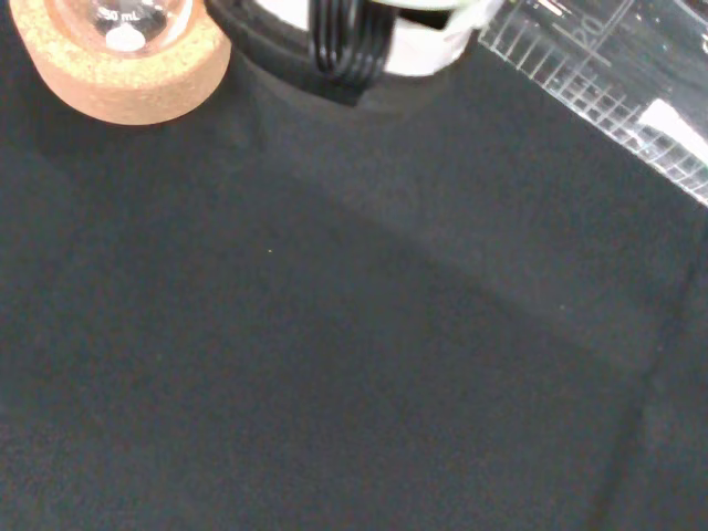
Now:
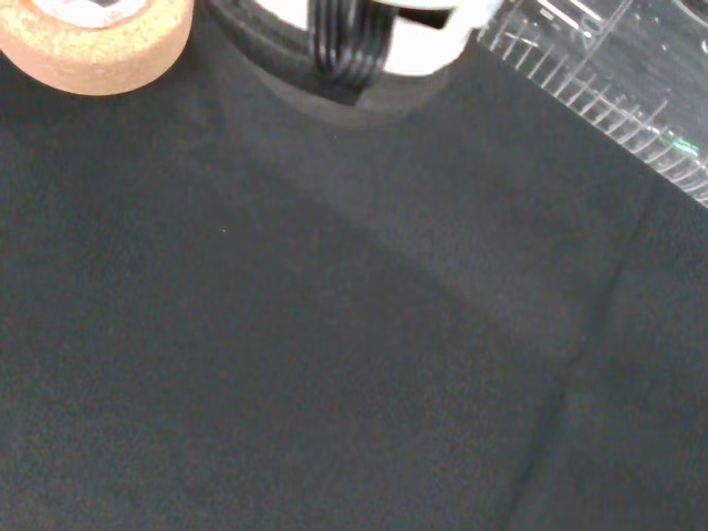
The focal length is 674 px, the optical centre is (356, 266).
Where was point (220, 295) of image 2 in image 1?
[268, 316]
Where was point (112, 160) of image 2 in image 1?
[157, 187]
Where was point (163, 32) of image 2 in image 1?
[201, 56]
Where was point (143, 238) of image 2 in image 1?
[189, 262]
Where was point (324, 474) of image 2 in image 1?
[385, 502]
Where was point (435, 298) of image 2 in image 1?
[492, 311]
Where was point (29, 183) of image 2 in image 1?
[77, 212]
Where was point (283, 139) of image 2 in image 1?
[325, 158]
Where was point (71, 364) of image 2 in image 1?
[120, 391]
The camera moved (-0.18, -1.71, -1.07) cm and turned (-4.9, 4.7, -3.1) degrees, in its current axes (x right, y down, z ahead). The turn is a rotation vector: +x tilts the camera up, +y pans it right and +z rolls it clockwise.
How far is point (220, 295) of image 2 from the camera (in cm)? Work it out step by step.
Match in image 1: (268, 316)
Lens distortion: small
Corrected for the turn = (268, 316) rotated by (4.9, -4.7, 3.1) degrees = (210, 252)
Parallax in y = 252 - 295 = -43 px
Pixels from centre = 252 - 266 = -14 px
Depth = (focal length * move down - pixels from centre * move ahead) / parallax = (674 * (-1.71) - (-14) * (-1.07)) / (-43) = (-1152.54 - 14.98) / (-43) = -1167.52 / (-43) = 27.2 cm
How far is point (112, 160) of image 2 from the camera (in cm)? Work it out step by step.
Match in image 1: (157, 187)
Lens distortion: small
Corrected for the turn = (157, 187) rotated by (4.9, -4.7, 3.1) degrees = (98, 112)
Parallax in y = 112 - 160 = -48 px
Pixels from centre = 112 - 266 = -154 px
Depth = (focal length * move down - pixels from centre * move ahead) / parallax = (674 * (-1.71) - (-154) * (-1.07)) / (-48) = (-1152.54 - 164.78) / (-48) = -1317.32 / (-48) = 27.4 cm
